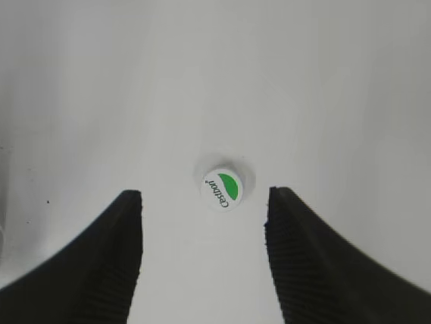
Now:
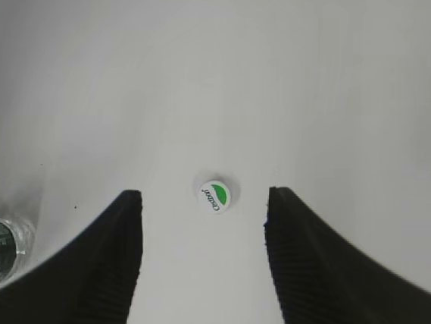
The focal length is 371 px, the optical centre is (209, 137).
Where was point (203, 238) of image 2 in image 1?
[208, 239]
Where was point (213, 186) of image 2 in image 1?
[220, 176]
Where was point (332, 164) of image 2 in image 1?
[375, 146]
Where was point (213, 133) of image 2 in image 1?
[219, 107]
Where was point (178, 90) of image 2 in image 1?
[172, 49]
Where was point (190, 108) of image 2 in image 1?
[188, 74]
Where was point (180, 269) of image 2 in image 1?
[181, 276]
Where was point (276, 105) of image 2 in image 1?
[302, 67]
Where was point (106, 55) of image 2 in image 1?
[74, 2]
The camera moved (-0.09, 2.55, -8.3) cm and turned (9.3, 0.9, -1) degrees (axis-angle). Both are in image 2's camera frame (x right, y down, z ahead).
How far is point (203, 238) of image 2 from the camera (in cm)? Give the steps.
Match in image 1: (208, 239)
Lens distortion: small
Without the rotation = (208, 239) rotated by (-9.3, -0.9, 1) degrees = (199, 307)
Shift in y = 307 − 238 = 69 px
Pixels from centre = 307 − 137 = 170 px
Depth = (focal length × move down − pixels from centre × move ahead) ÷ shift = (371 × 2.55 − 170 × (-8.3)) ÷ 69 = (946.05 − (-1411)) ÷ 69 = 2357.05 ÷ 69 = 34.2 cm
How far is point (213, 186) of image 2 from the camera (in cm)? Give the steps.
Match in image 1: (220, 176)
Lens distortion: small
Without the rotation = (220, 176) rotated by (-9.3, -0.9, 1) degrees = (213, 239)
Shift in y = 239 − 186 = 53 px
Pixels from centre = 239 − 137 = 102 px
Depth = (focal length × move down − pixels from centre × move ahead) ÷ shift = (371 × 2.55 − 102 × (-8.3)) ÷ 53 = (946.05 − (-846.6)) ÷ 53 = 1792.65 ÷ 53 = 33.8 cm
